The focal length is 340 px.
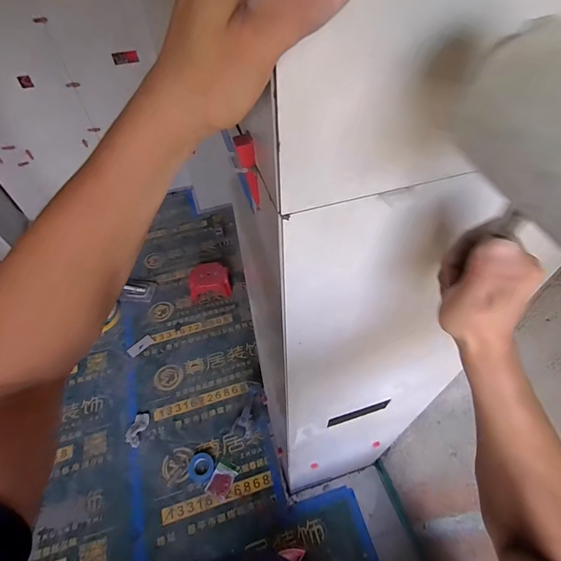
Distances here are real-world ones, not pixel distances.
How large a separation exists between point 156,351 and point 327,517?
1247 millimetres

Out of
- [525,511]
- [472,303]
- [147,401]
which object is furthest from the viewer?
[147,401]

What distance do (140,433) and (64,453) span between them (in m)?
0.359

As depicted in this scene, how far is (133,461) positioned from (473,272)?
186.3cm

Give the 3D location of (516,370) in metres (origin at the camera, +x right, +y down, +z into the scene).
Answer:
(0.207, 0.079, 0.300)

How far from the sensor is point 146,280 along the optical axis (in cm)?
230.1

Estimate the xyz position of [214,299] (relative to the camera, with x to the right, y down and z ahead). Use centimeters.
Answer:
(-43.6, 12.9, 226.6)

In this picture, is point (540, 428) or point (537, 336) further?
point (537, 336)

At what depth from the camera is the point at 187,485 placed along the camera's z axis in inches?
63.74

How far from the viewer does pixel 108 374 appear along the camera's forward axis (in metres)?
1.933

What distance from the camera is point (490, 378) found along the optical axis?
30.2 cm

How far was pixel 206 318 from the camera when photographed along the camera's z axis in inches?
86.68

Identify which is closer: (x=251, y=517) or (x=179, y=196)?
(x=251, y=517)

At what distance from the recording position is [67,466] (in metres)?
1.632

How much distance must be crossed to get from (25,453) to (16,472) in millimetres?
11

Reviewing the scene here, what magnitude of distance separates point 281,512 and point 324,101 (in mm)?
1787

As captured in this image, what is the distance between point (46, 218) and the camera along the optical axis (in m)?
0.223

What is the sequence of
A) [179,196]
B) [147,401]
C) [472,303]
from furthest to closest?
[179,196]
[147,401]
[472,303]

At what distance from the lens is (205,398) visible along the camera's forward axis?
6.198 ft

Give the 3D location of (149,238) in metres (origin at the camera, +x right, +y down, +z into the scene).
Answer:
(-0.948, -0.305, 2.469)

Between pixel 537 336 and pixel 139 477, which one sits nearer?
pixel 537 336

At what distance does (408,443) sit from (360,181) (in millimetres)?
1283

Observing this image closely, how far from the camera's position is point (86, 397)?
186.5 cm
